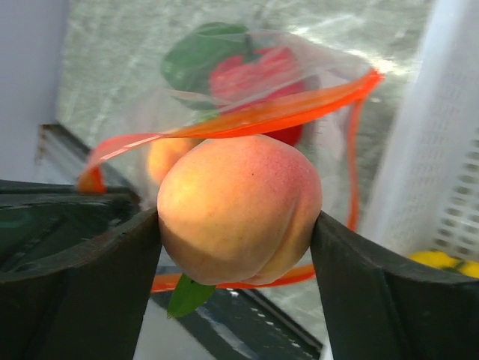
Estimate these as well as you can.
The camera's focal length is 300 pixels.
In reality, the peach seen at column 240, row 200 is 7.1 cm wide.
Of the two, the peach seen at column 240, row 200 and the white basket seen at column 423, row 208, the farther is the white basket.
